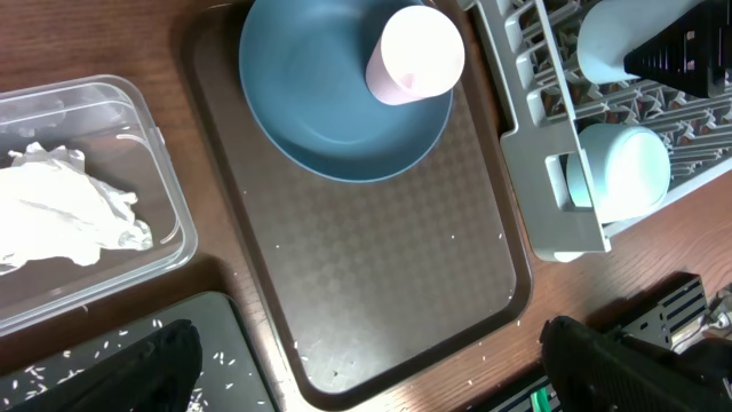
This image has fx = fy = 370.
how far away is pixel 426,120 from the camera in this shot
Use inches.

14.9 inches.

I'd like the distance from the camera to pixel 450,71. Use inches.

12.7 inches.

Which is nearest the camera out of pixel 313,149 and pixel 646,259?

Pixel 313,149.

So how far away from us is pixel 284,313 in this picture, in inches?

14.3 inches.

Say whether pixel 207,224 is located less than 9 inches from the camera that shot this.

No.

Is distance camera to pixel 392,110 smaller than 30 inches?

Yes.

